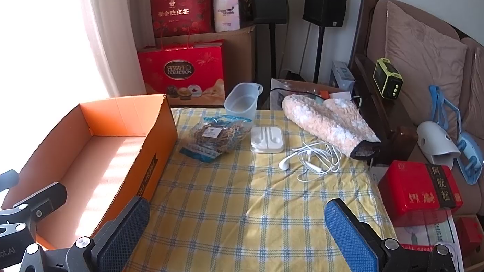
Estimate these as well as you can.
Given the empty orange cardboard box seen at 106,146, is the fluffy pink-white slipper left or right of it in the image? Answer: Right.
From the camera's view, does the white earphone case seen at 267,140 sit to the right or to the left of the empty orange cardboard box seen at 106,146? Answer: Right.
Quick check: is the white earphone case seen at 267,140 less than 4 in wide? True or false? Answer: True.
